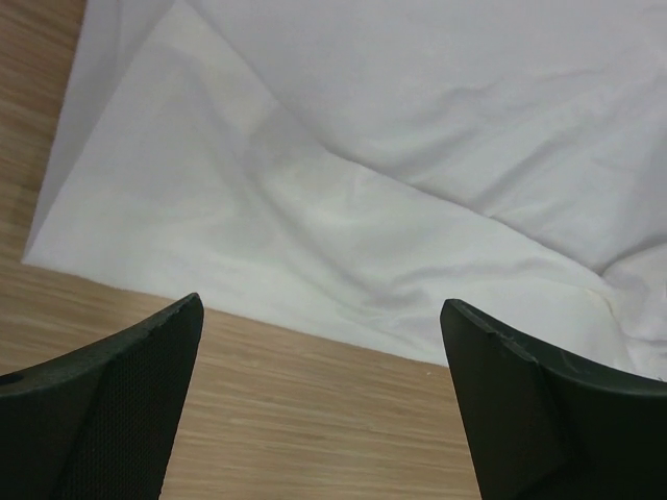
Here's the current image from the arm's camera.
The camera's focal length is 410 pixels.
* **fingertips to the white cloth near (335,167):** 140 mm.
